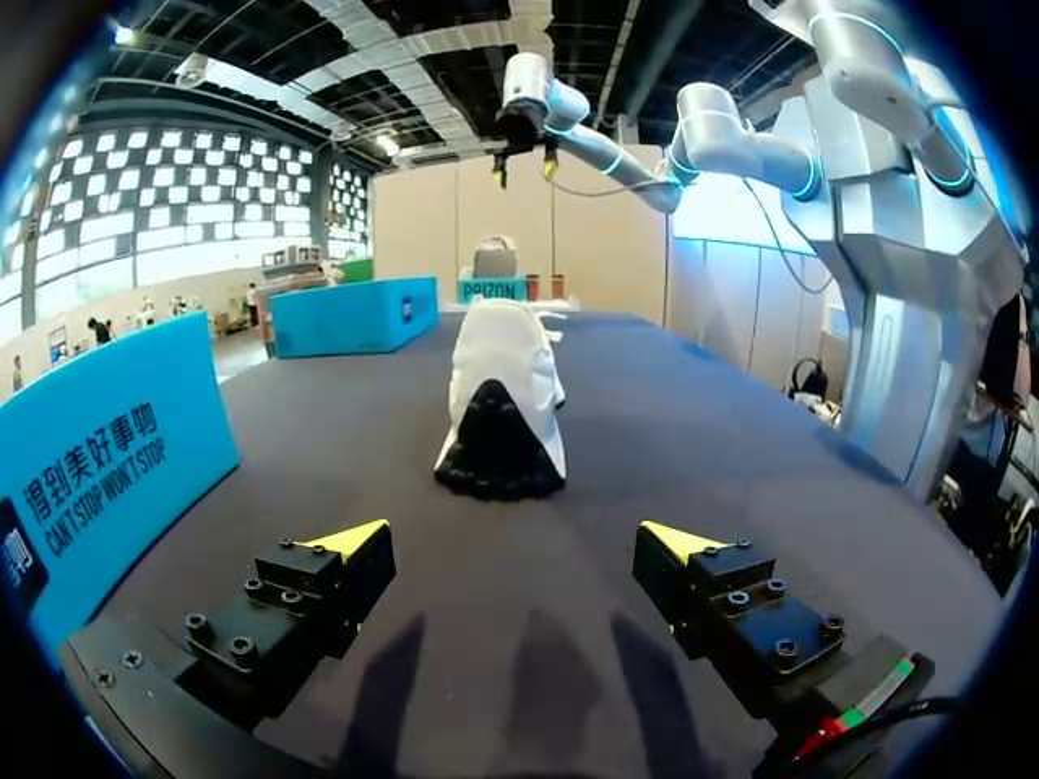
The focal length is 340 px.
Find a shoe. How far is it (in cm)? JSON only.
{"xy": [505, 391], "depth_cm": 19.3}
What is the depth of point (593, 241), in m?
2.170
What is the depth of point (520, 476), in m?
0.214
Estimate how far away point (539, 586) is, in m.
0.150
